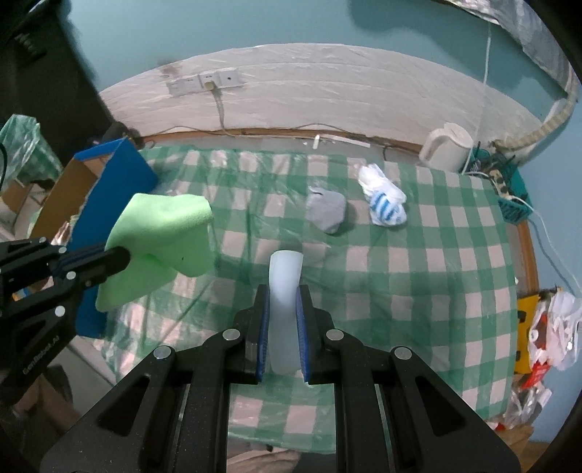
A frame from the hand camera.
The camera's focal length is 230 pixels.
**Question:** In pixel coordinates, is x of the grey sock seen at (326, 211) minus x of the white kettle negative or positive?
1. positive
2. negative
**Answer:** 2. negative

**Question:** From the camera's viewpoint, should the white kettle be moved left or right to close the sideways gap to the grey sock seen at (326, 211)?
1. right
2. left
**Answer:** 2. left

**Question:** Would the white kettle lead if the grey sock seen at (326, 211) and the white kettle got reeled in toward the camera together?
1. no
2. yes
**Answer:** 1. no

